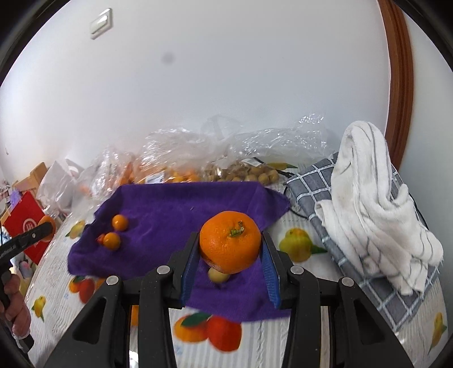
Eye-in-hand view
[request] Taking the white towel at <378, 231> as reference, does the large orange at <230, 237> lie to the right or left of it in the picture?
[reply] left
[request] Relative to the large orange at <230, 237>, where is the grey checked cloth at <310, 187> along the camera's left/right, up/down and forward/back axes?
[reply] right 138 mm, up 35 mm, forward 179 mm
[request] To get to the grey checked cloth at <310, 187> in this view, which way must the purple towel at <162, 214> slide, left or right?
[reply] right
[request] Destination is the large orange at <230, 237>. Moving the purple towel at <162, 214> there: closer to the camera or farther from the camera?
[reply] closer
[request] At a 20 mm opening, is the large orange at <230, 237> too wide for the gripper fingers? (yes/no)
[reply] yes
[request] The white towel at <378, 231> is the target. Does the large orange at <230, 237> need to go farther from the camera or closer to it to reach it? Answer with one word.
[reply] farther
